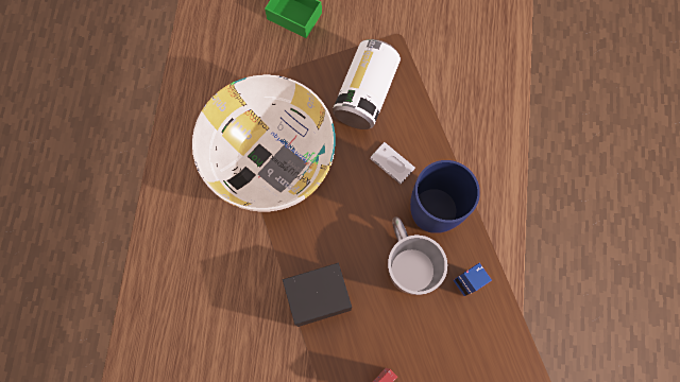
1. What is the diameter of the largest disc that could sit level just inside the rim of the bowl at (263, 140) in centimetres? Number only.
19.2
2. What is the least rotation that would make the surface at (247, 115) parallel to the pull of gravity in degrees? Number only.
45
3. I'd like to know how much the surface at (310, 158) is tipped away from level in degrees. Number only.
40
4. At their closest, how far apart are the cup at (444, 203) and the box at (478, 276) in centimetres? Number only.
5.7
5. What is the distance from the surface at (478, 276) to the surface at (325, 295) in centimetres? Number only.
20.2
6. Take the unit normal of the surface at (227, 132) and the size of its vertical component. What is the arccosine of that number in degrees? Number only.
45
